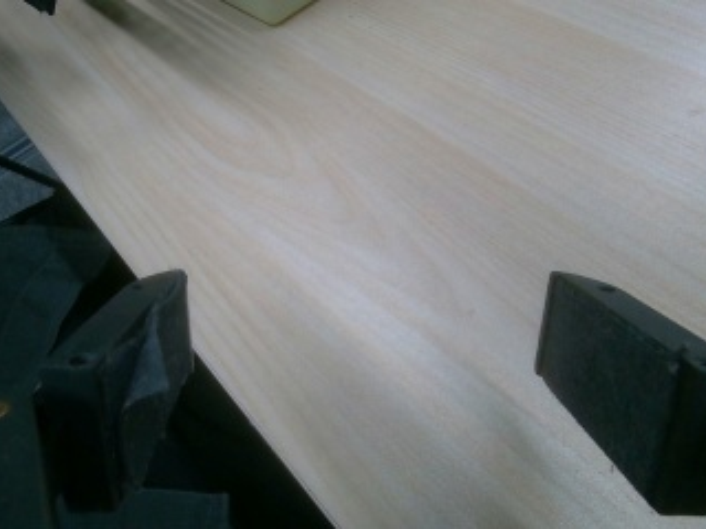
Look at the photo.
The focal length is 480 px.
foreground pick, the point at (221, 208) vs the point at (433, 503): point at (433, 503)
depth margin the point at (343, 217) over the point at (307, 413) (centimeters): 3.3
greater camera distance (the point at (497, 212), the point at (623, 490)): point at (497, 212)
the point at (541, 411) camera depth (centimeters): 12.1
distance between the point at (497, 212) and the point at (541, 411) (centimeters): 6.1
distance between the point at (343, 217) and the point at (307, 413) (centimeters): 6.4
